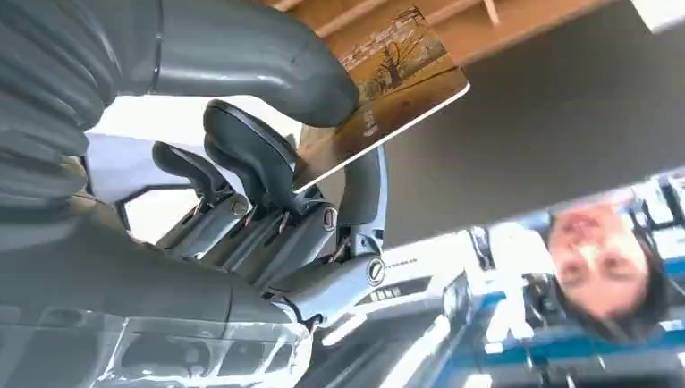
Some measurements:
[request] Please give distance of point x=631, y=94 from point x=436, y=15. Report lengths in centimetres.
[reply] approximately 13.1 cm
[request] For this image, determine the depth of point x=575, y=143. Report lengths in centimetres.
[reply] approximately 23.5 cm
[request] If I'm looking through this camera, how far away is point x=545, y=172 in centimetres?
[reply] approximately 24.1 cm
[request] Report the depth value at point x=436, y=15. Report lengths in centimetres.
[reply] approximately 20.3 cm
